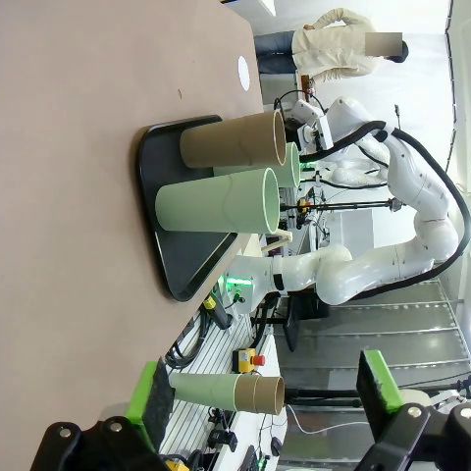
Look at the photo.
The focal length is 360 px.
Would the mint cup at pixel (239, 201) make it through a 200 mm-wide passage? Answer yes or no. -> yes
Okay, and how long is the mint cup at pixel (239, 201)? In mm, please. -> 166 mm
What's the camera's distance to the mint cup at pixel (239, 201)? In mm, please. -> 416 mm
